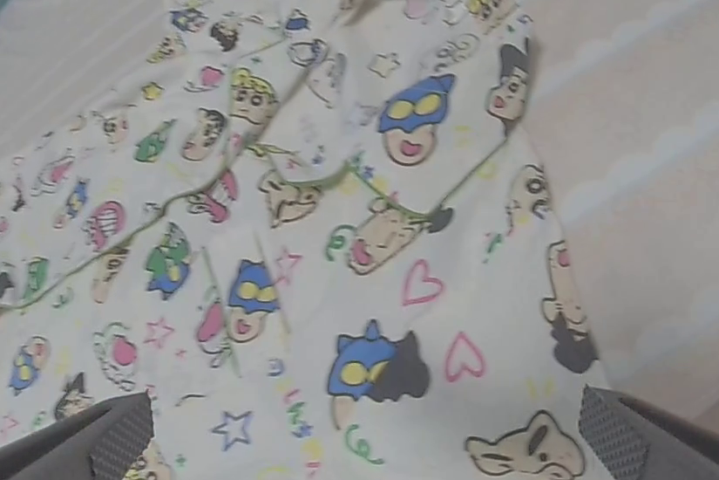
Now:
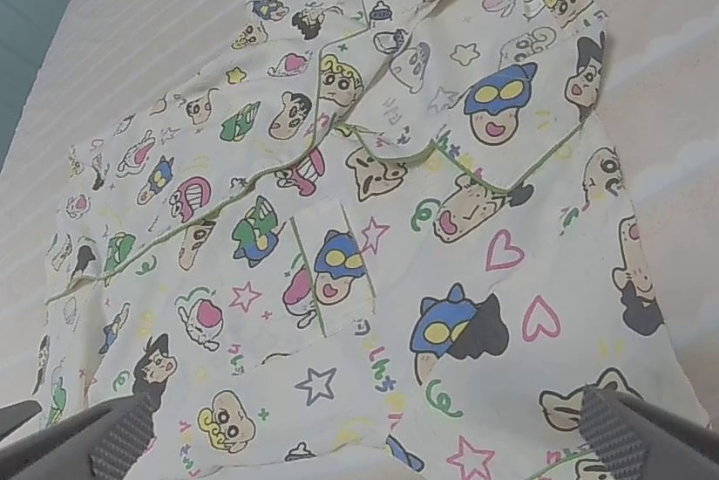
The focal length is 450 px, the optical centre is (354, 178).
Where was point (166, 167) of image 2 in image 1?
[81, 189]
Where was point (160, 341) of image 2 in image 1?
[77, 380]
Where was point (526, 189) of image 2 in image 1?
[446, 213]
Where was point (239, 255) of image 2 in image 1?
[152, 286]
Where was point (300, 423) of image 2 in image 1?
[217, 470]
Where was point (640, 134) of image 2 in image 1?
[570, 149]
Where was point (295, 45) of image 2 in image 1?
[213, 58]
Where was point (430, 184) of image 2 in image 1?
[344, 209]
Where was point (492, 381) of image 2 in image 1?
[414, 426]
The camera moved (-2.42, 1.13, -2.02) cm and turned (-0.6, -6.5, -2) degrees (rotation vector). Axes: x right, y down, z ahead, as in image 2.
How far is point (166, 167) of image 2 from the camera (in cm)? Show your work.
Same point in image 1: (81, 189)
Lens distortion: too large to triangulate
Depth by eye ≈ 45.1 cm
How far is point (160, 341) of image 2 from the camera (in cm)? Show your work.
Same point in image 1: (77, 380)
Lens distortion: too large to triangulate
Depth by eye ≈ 33.5 cm
